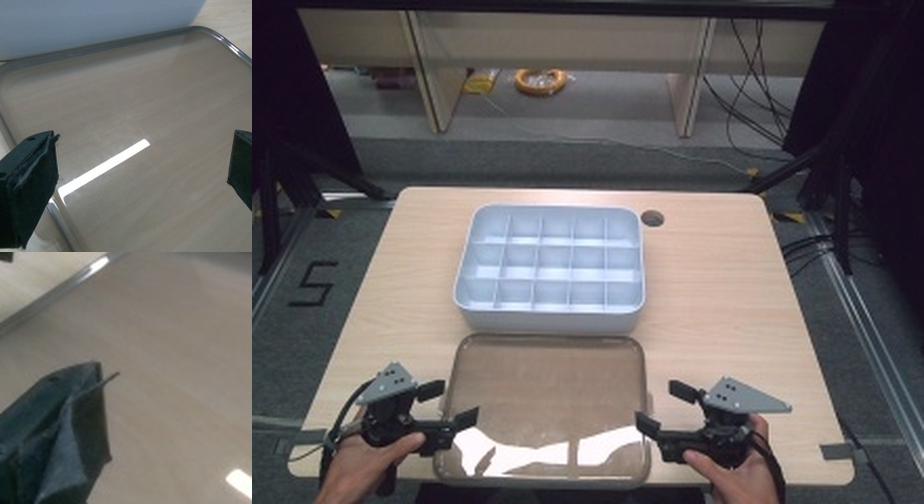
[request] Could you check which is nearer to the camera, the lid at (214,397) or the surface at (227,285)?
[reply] the lid at (214,397)
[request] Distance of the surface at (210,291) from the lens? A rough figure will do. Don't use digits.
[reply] thirty centimetres
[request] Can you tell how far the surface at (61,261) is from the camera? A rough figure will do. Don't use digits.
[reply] forty-three centimetres
